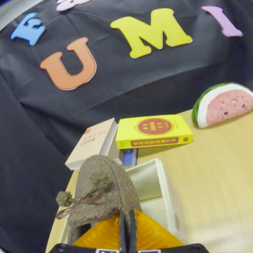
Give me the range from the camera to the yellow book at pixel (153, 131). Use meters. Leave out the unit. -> 0.516
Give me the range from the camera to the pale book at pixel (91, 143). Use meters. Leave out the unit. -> 0.586
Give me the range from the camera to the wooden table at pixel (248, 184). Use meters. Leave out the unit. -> 0.266
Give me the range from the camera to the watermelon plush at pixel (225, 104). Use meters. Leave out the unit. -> 0.447
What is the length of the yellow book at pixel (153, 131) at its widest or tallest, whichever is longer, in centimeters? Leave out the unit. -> 26.3
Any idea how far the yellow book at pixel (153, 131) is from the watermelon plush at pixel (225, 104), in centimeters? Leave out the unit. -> 30.2
